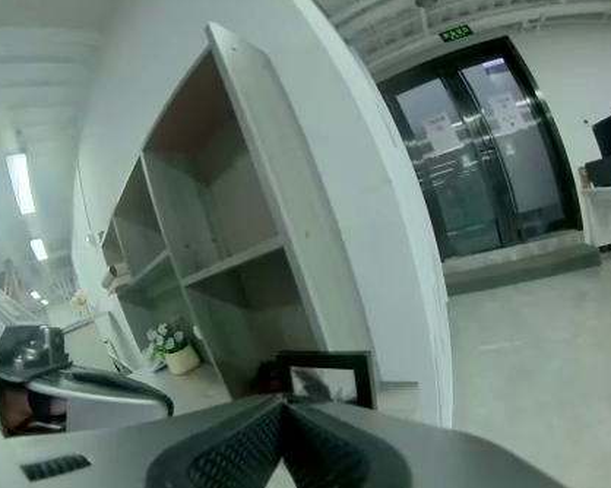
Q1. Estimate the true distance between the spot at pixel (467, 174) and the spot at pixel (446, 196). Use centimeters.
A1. Looks like 37.6 centimeters.

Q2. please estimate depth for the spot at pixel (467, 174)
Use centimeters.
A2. Depth: 245.8 centimeters.

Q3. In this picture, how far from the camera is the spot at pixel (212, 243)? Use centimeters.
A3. The spot at pixel (212, 243) sits about 44.5 centimeters away.

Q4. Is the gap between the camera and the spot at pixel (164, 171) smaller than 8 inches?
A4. Nope

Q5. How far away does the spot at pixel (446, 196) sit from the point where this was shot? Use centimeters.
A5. Roughly 262.9 centimeters.

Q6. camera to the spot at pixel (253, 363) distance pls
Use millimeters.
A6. It's 430 millimeters away.

